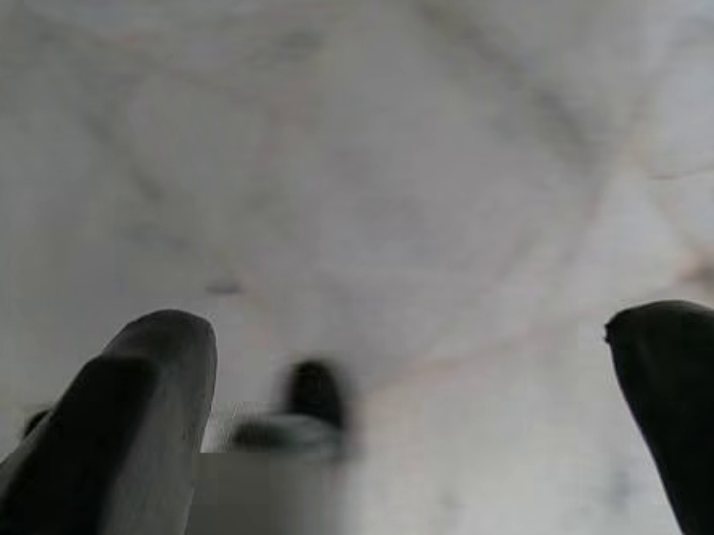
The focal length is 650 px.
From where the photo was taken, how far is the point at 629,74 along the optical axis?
651mm

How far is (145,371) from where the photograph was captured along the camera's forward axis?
73 millimetres

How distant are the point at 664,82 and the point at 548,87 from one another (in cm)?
11.1

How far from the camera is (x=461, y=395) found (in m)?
0.63

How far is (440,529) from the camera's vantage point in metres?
0.62

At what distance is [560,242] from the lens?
0.64m

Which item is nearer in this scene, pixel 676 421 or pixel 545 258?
pixel 676 421

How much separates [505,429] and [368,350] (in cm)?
15.0

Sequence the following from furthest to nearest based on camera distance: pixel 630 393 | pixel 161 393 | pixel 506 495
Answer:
pixel 506 495, pixel 630 393, pixel 161 393

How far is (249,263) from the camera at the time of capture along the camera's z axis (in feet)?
2.12

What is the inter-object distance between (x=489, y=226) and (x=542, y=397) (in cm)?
17.1

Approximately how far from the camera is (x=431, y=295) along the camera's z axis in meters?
0.64

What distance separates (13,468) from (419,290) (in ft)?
1.93

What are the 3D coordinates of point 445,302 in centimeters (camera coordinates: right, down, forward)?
(8.5, 3.3, 63.8)

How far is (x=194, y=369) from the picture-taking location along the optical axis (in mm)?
87

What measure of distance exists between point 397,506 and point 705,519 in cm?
57.9

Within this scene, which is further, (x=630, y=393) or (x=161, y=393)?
(x=630, y=393)

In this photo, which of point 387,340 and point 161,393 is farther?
point 387,340

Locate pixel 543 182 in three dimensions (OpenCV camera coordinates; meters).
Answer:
(0.180, -0.082, 0.641)

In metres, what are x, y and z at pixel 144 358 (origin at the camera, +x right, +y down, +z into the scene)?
(-0.025, 0.011, 0.076)

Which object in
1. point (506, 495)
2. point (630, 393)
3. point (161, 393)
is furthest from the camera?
point (506, 495)

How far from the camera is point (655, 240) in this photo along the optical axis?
63.6cm

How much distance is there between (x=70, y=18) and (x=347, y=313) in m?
0.54
